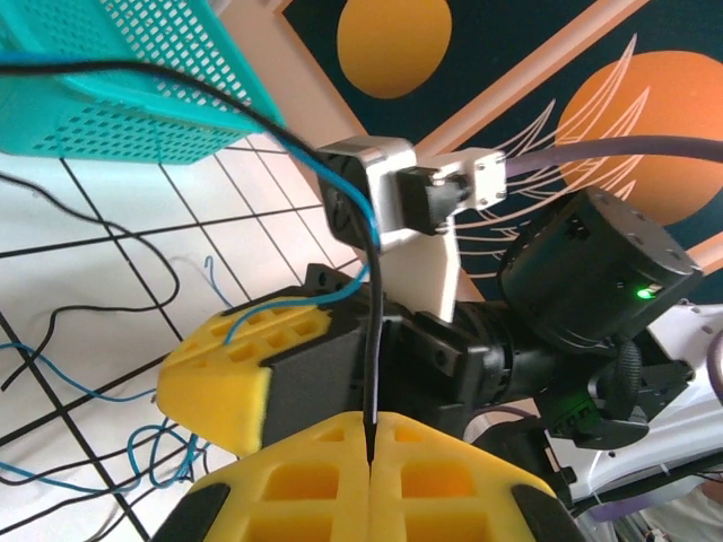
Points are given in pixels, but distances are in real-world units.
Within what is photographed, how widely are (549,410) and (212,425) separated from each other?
0.182m

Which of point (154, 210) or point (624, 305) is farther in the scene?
point (154, 210)

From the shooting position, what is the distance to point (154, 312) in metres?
0.329

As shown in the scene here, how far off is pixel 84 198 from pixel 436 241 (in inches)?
11.53

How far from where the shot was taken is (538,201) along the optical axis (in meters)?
0.661

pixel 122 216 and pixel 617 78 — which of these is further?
pixel 617 78

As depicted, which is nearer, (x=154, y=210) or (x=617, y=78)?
(x=154, y=210)

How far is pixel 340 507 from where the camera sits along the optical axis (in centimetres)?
5.9

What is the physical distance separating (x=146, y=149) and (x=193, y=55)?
151 mm

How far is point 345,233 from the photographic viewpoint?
181 millimetres

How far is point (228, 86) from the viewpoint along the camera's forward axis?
1.508ft

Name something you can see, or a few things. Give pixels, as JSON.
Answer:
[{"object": "hair-thin black cable", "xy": [375, 338]}]

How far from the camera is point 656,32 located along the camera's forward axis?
57.2 centimetres

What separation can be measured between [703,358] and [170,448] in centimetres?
33.3

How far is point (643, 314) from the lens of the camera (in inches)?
7.26

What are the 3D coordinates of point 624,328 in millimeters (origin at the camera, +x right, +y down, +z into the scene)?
(113, 23, 190)

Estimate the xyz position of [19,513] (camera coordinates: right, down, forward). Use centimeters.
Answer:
(-15.7, 11.1, 20.6)

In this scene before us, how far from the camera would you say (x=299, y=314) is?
0.172 metres
